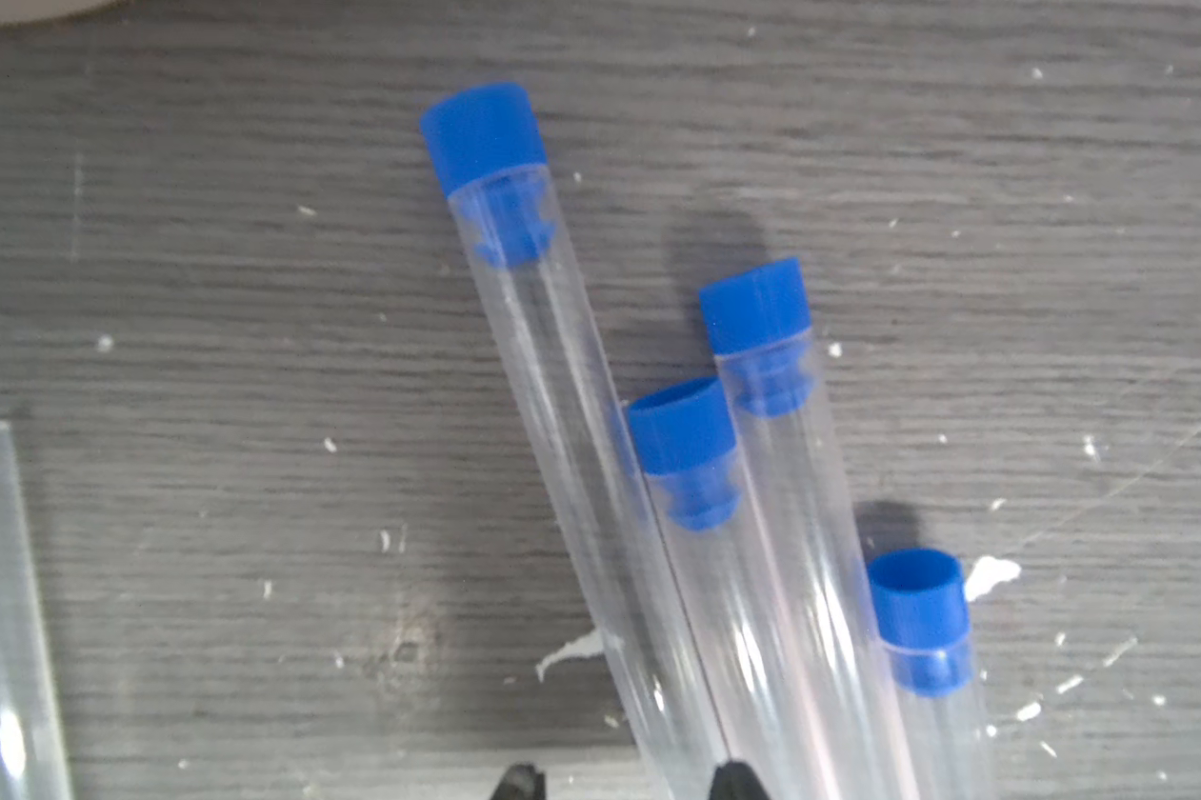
Q1. What is the longest dimension of the blue stopper at pixel <755, 306>? Roughly is fine.
A1. 14 mm.

Q2. How far away from the viewer does the blue stopper at pixel <755, 306> sit? Roughly is fine.
A2. 90 mm.

Q3. Compute the norm of the vector from the blue stopper at pixel <755, 306> to the test tube at pixel <920, 603>. Roughly is fine.
A3. 52 mm.

Q4. what depth is the test tube at pixel <920, 603> at
Roughly is fine.
A4. 102 mm.

